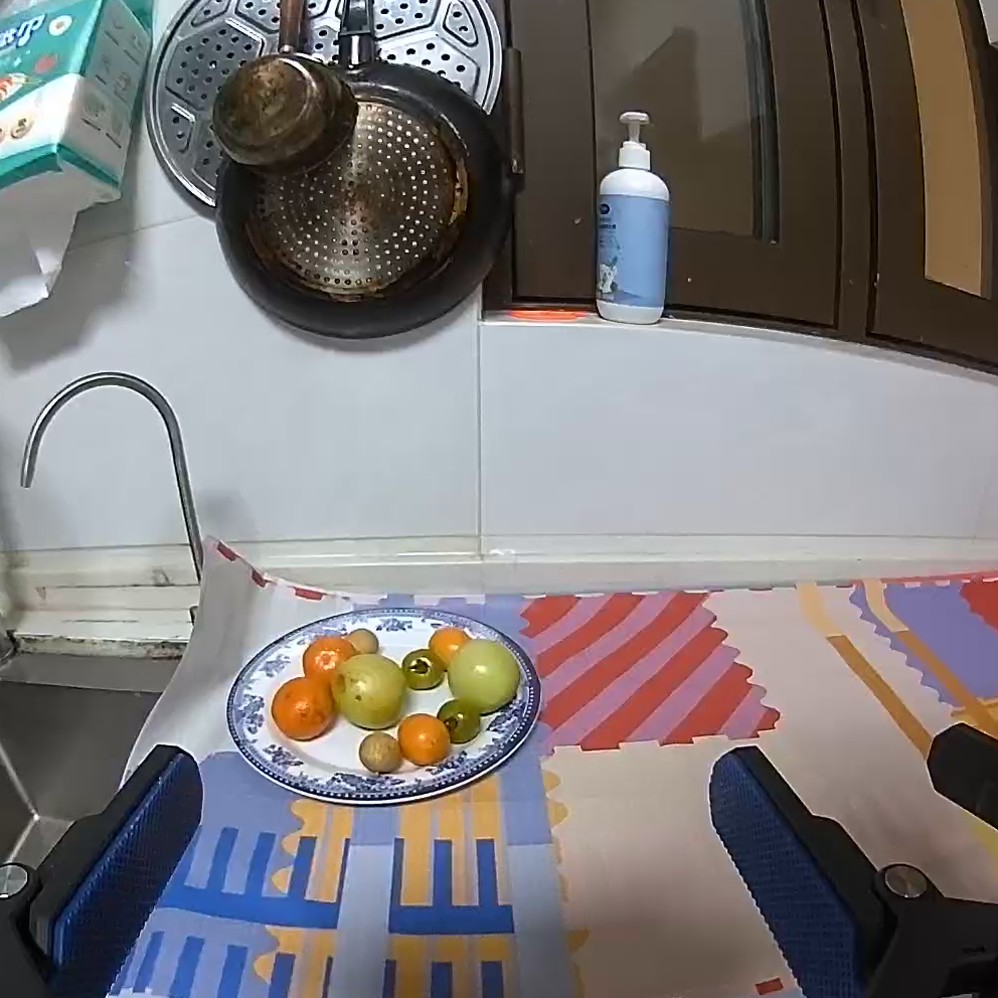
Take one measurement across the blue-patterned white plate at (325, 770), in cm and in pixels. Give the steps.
Real size ≈ 21.5 cm
Opposite edges: (227, 706), (538, 706)
Size in the image = 538 − 227 = 311 px
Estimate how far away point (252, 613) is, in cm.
49.7
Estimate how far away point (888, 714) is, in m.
0.38
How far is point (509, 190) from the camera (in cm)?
40.3
